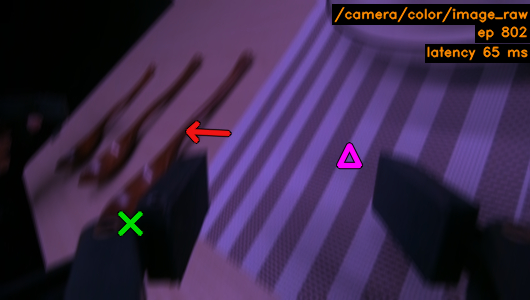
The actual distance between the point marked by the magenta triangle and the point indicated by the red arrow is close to one hundred thirty-eight millimetres.
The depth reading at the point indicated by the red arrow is two hundred twenty-three millimetres.
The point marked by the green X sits sixty-five millimetres from the camera.
